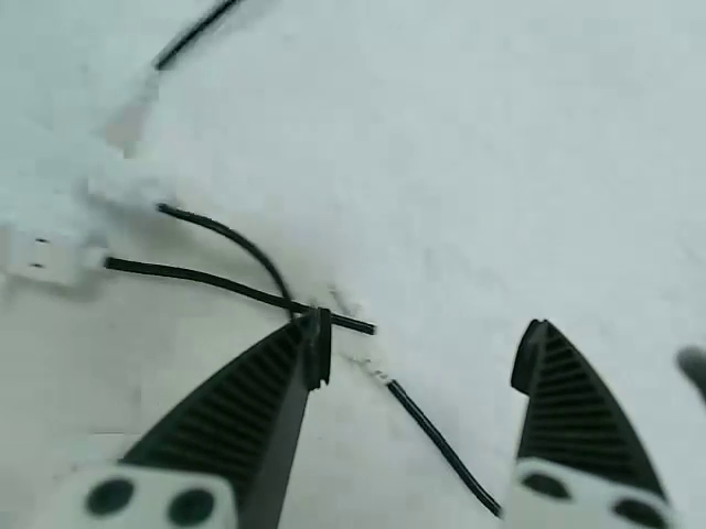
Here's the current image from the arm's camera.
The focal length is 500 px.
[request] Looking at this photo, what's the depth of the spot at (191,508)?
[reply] Looks like 7.3cm.
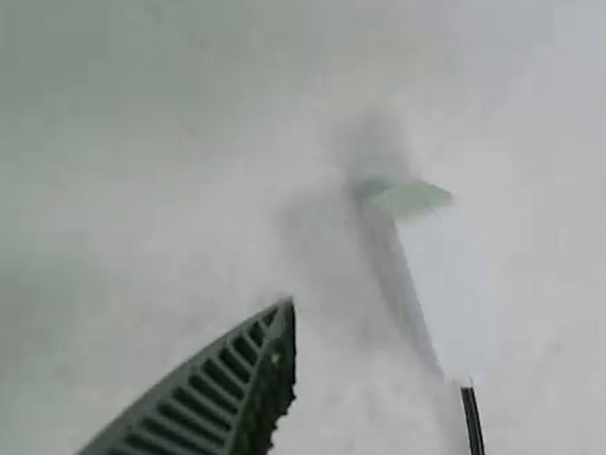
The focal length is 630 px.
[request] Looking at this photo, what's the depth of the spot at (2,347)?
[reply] Looks like 16.6cm.
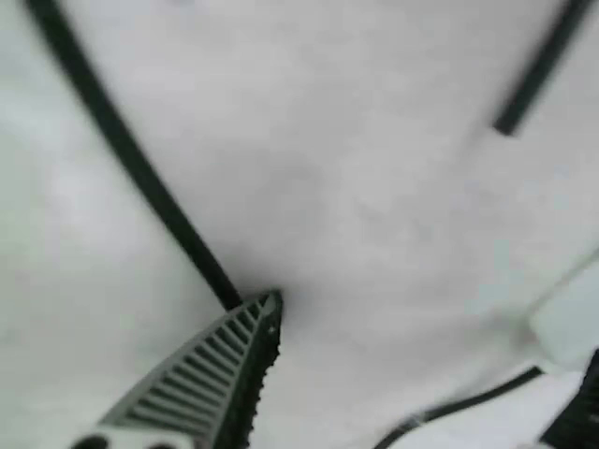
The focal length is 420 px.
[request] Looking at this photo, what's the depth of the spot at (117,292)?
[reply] Looks like 13.0cm.
